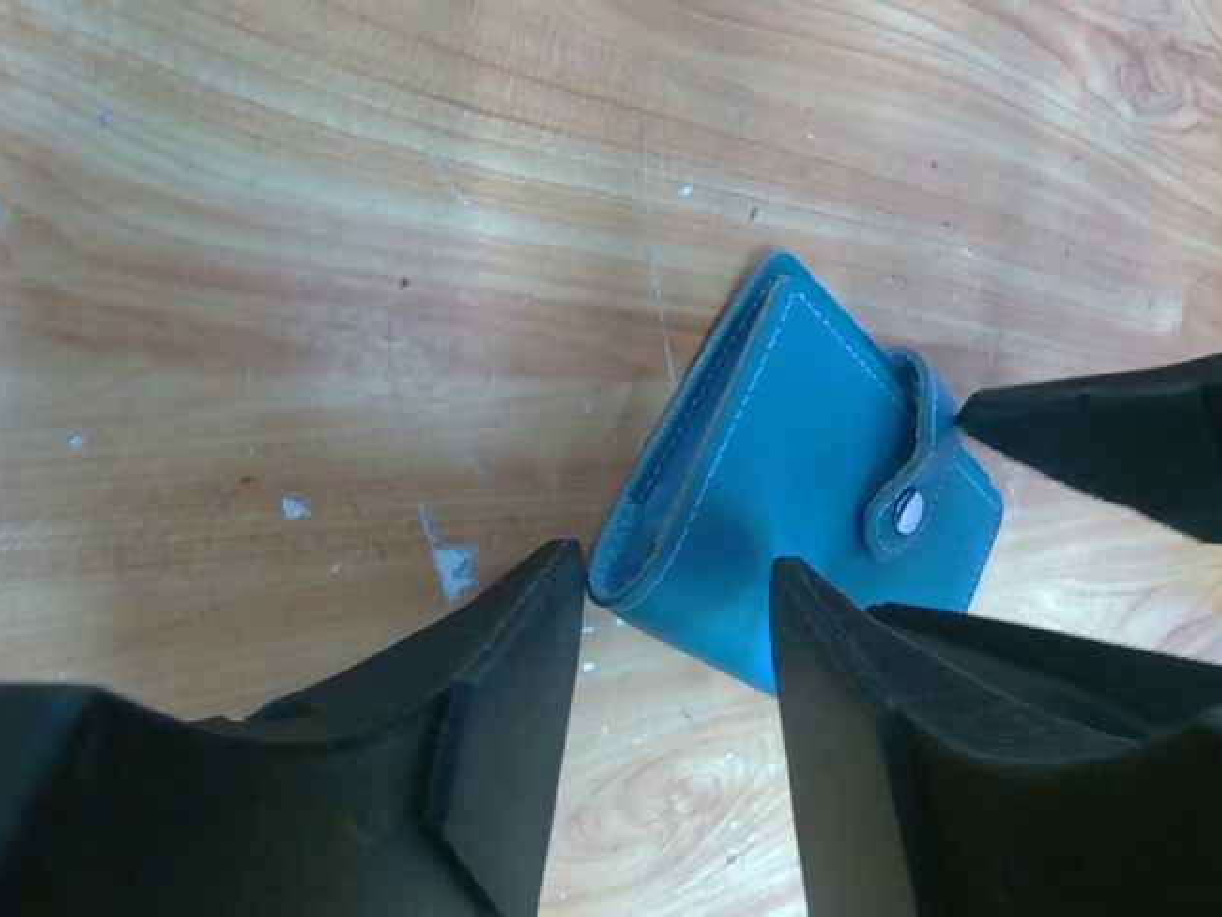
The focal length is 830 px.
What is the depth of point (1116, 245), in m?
0.259
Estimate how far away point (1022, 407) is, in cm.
17.1
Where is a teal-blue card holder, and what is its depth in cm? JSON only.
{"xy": [806, 463], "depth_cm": 16.3}
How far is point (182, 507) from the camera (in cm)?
11.4
